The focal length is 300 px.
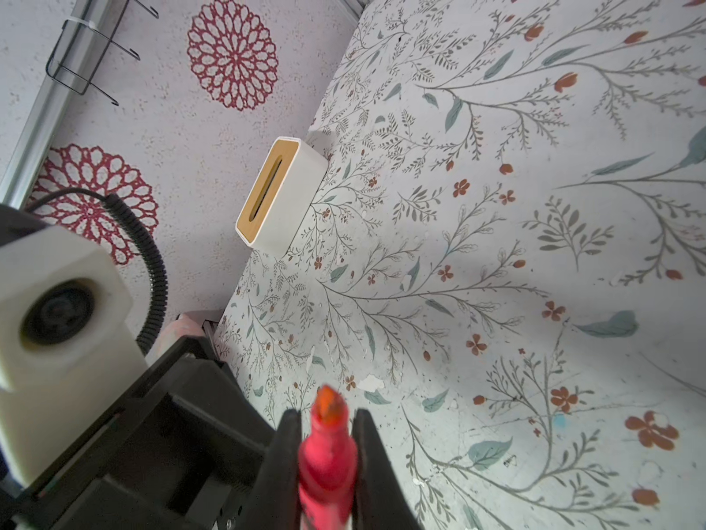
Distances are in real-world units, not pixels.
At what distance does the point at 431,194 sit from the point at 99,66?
52.6 cm

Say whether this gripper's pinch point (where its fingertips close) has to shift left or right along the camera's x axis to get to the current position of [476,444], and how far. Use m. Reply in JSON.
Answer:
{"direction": "right", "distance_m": 0.093}

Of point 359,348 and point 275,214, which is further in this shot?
point 275,214

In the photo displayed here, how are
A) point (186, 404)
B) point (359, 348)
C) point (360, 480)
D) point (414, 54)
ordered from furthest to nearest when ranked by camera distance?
point (414, 54) > point (359, 348) > point (186, 404) > point (360, 480)

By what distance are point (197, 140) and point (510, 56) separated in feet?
1.704

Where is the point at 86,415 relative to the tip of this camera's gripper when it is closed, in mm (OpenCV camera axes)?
(-95, 7, 12)

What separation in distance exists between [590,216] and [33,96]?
700mm

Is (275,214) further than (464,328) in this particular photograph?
Yes

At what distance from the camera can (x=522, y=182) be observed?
0.820ft

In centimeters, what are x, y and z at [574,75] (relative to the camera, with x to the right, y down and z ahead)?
(17.5, -14.1, 24.8)

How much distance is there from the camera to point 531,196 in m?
0.242

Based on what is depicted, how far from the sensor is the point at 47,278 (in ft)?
0.221

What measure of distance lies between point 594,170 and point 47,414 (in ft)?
1.035

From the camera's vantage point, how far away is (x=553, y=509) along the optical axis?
179mm

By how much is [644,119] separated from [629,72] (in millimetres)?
41

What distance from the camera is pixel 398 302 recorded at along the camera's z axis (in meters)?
0.298

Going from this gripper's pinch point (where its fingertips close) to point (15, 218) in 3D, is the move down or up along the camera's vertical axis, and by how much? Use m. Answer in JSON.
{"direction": "up", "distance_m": 0.061}

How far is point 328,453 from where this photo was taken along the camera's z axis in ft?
0.229

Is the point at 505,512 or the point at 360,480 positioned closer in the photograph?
the point at 360,480

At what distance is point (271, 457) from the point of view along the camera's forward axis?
0.071m

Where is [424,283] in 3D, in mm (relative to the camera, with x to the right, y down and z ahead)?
(65, 16, 284)

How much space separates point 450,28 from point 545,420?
0.406 metres

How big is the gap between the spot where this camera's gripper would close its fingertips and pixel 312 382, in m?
0.266

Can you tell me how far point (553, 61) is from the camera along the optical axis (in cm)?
26.4

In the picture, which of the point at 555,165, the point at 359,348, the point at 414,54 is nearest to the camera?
the point at 555,165

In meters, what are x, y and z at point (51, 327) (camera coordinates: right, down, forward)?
(-0.083, 0.016, 0.074)

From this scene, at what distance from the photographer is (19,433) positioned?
0.282 feet
